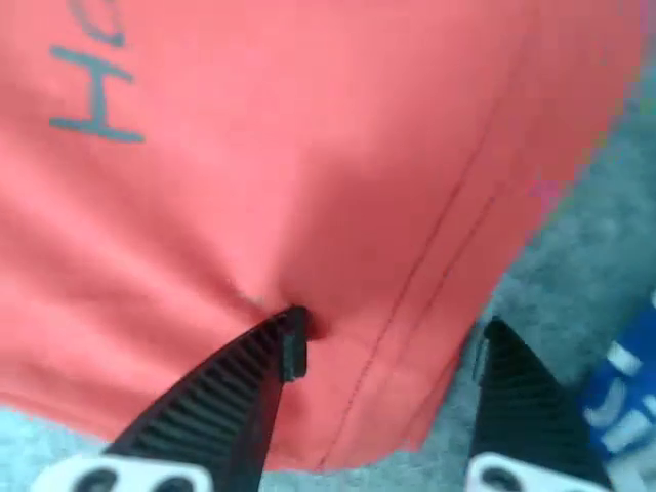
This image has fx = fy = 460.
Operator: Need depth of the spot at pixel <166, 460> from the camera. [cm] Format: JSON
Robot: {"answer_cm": 7.9}
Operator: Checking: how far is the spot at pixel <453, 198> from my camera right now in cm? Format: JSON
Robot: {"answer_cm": 10.2}
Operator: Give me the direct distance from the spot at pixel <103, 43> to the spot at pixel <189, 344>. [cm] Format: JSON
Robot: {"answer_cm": 7.9}
